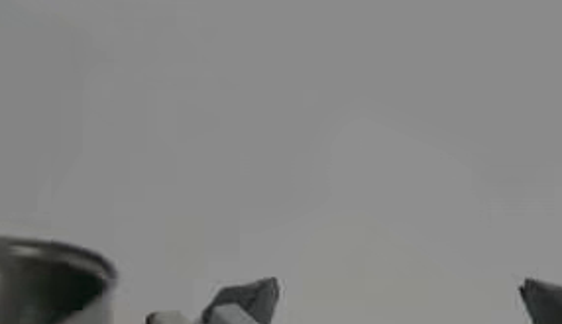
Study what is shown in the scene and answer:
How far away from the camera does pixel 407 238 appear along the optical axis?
572mm

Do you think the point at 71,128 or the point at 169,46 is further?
the point at 71,128

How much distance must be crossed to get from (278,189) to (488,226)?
205 mm

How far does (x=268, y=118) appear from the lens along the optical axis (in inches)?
24.79

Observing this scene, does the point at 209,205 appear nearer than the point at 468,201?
No

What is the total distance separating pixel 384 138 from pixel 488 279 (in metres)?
0.154

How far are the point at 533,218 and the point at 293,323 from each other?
252 millimetres

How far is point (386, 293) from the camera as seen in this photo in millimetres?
586

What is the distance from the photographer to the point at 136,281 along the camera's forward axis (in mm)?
718

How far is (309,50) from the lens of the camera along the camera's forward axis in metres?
0.602

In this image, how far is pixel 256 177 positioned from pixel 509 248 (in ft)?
0.823

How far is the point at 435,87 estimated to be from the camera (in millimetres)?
546

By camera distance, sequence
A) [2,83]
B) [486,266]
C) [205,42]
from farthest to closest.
1. [2,83]
2. [205,42]
3. [486,266]

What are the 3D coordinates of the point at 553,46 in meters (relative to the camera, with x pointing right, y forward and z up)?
(0.222, 0.496, 0.094)

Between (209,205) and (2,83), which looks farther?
(2,83)

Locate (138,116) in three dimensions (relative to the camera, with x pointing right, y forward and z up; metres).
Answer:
(-0.146, 0.701, 0.048)

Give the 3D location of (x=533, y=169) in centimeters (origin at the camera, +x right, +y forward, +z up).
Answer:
(21.1, 51.4, -0.7)

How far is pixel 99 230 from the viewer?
2.422 feet

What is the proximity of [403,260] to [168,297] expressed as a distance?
0.264m

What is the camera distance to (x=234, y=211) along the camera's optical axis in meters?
0.655

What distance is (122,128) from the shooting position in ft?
2.335

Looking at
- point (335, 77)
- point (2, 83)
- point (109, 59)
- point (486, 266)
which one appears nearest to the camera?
point (486, 266)

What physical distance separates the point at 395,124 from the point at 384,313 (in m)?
0.174
